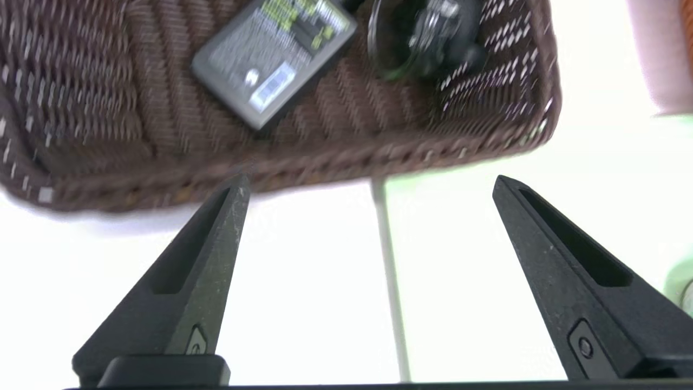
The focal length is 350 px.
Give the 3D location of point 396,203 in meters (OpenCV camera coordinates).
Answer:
(0.041, 0.005, 0.284)

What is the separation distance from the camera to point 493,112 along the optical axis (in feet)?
0.74

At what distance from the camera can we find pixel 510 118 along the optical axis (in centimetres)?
21.0

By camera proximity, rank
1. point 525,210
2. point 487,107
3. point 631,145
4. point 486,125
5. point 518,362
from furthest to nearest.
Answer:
point 631,145, point 518,362, point 487,107, point 486,125, point 525,210

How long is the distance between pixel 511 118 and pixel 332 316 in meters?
0.19

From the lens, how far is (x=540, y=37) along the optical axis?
202 millimetres

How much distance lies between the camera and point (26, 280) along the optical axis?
24.1 centimetres

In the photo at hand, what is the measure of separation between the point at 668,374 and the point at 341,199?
228mm

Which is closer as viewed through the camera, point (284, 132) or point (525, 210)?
point (525, 210)

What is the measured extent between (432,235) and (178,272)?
0.23 m

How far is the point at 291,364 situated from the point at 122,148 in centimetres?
19.2

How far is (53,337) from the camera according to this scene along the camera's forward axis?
24.0 cm

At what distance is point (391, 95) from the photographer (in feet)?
0.93

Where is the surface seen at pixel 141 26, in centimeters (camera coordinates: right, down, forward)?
(-15.4, -12.9, 26.0)

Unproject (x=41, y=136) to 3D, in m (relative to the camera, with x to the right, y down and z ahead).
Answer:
(-0.150, -0.030, 0.171)

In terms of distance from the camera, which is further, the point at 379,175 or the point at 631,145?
the point at 631,145

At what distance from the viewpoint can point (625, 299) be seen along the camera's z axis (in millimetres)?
72

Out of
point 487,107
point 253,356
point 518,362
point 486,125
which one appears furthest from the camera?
point 518,362

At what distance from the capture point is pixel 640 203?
1.040 feet

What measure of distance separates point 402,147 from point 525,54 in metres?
0.10

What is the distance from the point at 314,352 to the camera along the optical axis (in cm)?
26.3

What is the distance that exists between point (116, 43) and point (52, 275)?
0.561ft

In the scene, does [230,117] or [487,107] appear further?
[230,117]
